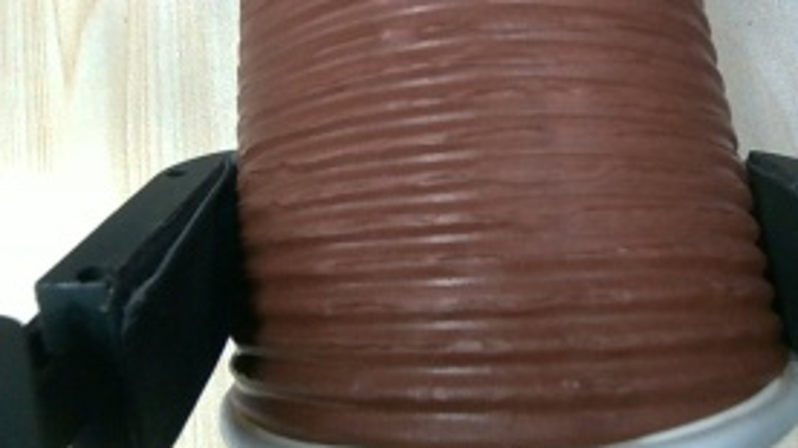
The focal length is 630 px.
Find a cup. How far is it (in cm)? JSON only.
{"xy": [478, 82], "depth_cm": 6.5}
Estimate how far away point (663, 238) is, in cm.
6.6
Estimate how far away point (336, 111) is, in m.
0.069
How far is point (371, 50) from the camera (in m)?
0.068
